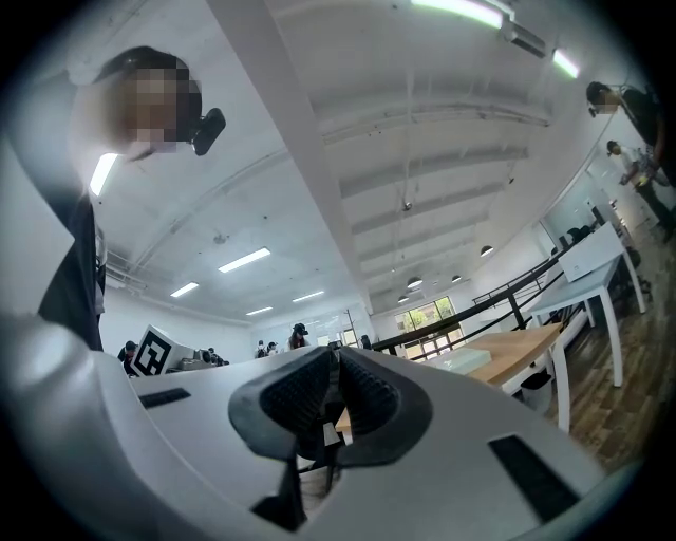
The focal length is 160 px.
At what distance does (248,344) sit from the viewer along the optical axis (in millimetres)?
6576

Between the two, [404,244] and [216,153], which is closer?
[216,153]

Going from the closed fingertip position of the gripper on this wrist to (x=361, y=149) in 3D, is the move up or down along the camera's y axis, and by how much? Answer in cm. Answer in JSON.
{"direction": "up", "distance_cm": 205.0}

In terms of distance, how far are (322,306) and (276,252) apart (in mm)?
3518

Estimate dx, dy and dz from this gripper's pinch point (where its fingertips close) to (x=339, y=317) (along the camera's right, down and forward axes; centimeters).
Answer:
(19.9, 201.2, 658.7)

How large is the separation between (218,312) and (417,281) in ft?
24.441

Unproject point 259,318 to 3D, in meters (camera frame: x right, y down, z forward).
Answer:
(-3.490, 2.271, 6.821)

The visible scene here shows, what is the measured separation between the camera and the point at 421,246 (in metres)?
5.856

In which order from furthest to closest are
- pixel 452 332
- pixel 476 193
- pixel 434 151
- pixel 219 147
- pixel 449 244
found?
pixel 452 332
pixel 449 244
pixel 476 193
pixel 434 151
pixel 219 147

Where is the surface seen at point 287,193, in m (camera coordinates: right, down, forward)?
(-0.887, -1.418, 2.784)

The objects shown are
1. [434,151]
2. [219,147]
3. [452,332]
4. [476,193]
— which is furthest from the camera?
[452,332]

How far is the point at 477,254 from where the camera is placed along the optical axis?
606.6 centimetres

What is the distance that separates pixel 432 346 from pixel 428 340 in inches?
14.61

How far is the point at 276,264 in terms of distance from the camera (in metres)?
4.836

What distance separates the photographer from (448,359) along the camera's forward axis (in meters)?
0.783

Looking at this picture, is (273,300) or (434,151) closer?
(434,151)

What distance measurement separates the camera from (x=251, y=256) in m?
2.752

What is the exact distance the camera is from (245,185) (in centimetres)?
233.2

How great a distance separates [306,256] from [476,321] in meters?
8.959

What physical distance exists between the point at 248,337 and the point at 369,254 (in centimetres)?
665.7

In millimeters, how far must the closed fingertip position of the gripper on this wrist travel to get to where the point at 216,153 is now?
2709

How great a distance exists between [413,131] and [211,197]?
3.564 m

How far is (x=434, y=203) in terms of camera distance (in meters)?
3.952

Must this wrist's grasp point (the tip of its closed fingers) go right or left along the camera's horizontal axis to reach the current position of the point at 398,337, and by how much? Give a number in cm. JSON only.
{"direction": "right", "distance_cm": 60.1}

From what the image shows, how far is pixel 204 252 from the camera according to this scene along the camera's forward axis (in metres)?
3.385

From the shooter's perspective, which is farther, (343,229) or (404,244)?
(404,244)

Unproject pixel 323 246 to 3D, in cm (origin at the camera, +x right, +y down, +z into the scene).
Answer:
(-33.4, -66.5, 466.2)
